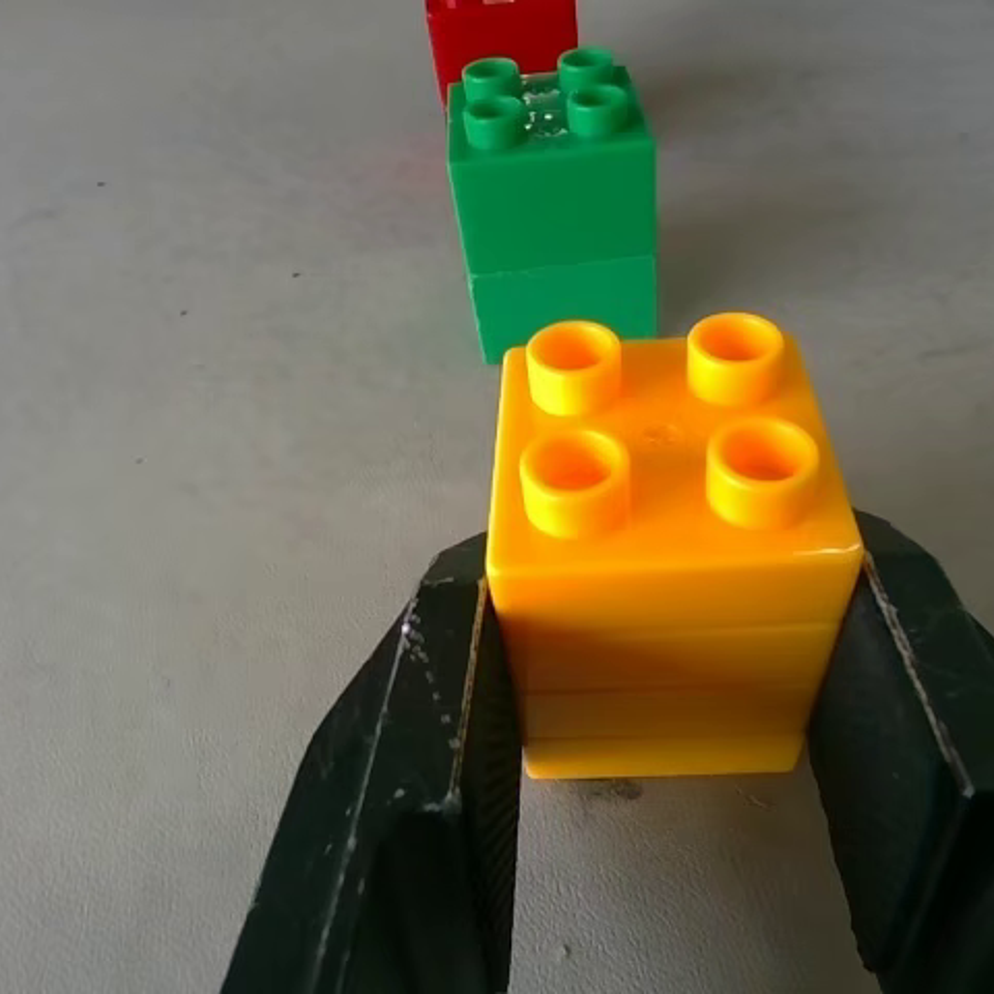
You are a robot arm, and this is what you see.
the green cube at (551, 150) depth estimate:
11.9 centimetres
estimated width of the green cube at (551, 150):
3.0 centimetres
